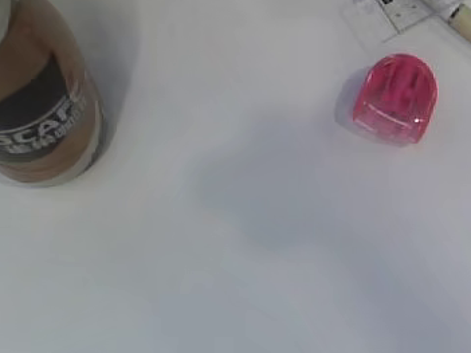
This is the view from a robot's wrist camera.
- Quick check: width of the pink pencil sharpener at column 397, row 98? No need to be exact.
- 3 centimetres
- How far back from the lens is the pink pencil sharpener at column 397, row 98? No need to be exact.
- 32 centimetres
